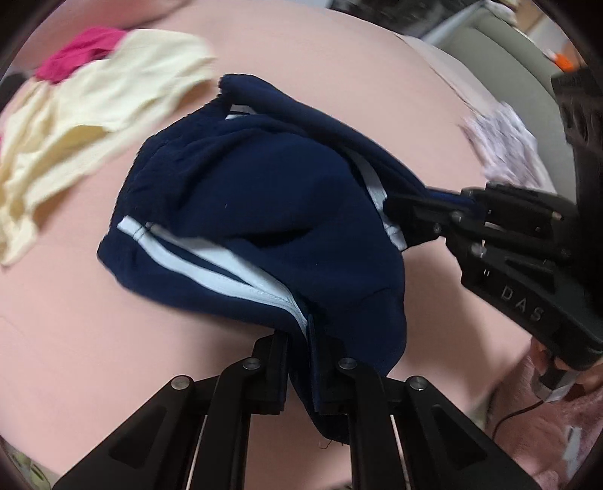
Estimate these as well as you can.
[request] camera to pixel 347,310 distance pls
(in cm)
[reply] It's roughly 12 cm from the lens.
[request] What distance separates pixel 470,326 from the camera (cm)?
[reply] It's 23 cm away.
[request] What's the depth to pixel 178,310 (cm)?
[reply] Close to 15 cm.
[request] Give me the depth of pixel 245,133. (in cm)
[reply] I'd say 12 cm.
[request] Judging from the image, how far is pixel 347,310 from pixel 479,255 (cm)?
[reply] Roughly 7 cm in a straight line.
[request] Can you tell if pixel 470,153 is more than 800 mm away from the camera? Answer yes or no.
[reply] No
